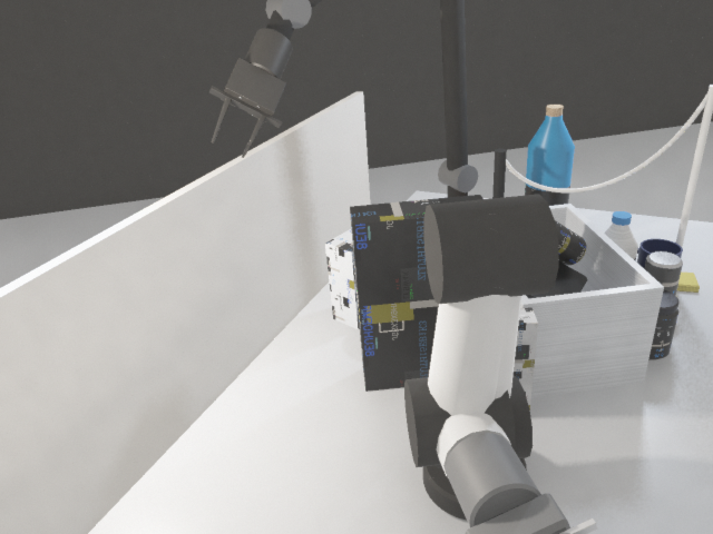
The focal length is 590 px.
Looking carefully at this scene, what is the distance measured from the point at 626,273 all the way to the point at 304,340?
53.8 cm

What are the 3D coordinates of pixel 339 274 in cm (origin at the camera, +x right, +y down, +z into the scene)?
(-3.0, 1.3, 104.0)

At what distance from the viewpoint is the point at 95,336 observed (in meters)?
0.884

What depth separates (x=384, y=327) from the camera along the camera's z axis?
2.852 ft

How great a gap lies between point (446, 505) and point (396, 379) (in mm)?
238

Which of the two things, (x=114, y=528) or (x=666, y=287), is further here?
(x=666, y=287)

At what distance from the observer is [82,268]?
2.771 feet

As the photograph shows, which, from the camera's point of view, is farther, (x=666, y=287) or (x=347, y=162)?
(x=347, y=162)

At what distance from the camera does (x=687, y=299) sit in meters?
1.083

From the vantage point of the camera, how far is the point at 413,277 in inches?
32.73

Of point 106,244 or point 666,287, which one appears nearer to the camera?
point 106,244

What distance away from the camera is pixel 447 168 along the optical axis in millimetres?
1333

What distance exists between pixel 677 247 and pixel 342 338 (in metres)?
0.609

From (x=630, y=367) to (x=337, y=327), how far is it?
1.601 ft

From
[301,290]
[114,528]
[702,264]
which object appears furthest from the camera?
[301,290]

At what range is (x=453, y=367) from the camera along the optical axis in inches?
24.02

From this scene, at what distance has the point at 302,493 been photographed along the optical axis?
0.764 m

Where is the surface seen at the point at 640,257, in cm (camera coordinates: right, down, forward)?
(49.9, -1.7, 104.4)

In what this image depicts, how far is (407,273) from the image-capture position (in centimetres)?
82.7

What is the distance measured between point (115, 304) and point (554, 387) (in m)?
0.676

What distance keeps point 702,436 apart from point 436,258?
51.5cm

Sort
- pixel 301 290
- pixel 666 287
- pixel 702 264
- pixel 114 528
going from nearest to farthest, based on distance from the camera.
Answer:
pixel 114 528 < pixel 666 287 < pixel 702 264 < pixel 301 290

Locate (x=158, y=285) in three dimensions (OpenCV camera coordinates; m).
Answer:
(-0.330, 0.031, 0.989)
